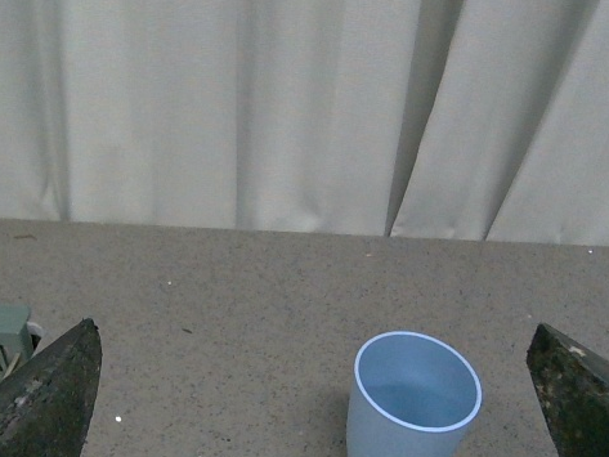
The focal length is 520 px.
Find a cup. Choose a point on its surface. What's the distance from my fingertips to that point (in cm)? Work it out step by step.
Where the fingertips would meet: at (315, 337), depth ≈ 10.2 cm
Cup: at (416, 391), depth ≈ 36.7 cm
Forward = object depth − fingertip depth = 36.7 − 10.2 = 26.5 cm
Right of the fingertips ≈ 9.9 cm
Down from the fingertips ≈ 8.7 cm
Total distance = √(forward² + right² + down²) = √(26.5² + 9.9² + 8.7²) = 29.6 cm
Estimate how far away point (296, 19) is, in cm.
51.0
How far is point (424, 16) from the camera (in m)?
0.515
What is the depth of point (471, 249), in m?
0.637
